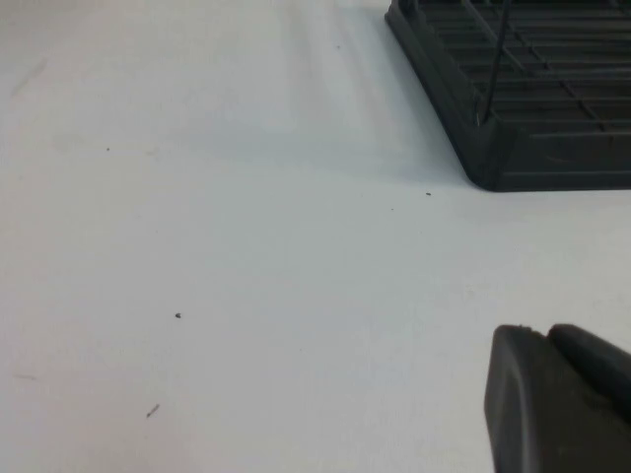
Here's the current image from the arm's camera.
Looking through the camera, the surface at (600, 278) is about 318 millimetres away.
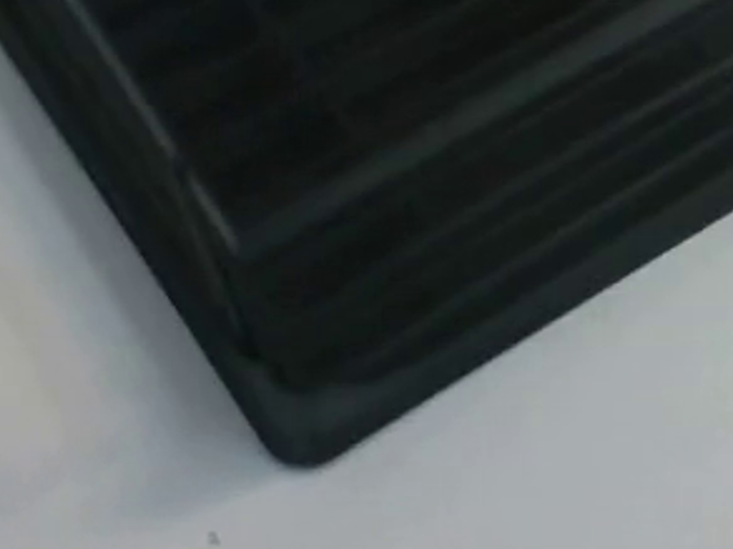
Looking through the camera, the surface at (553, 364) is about 503 millimetres away.
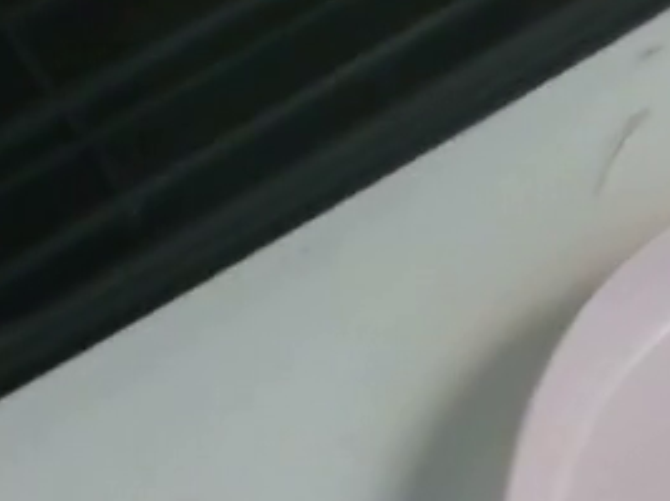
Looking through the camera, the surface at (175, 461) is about 315 millimetres away.
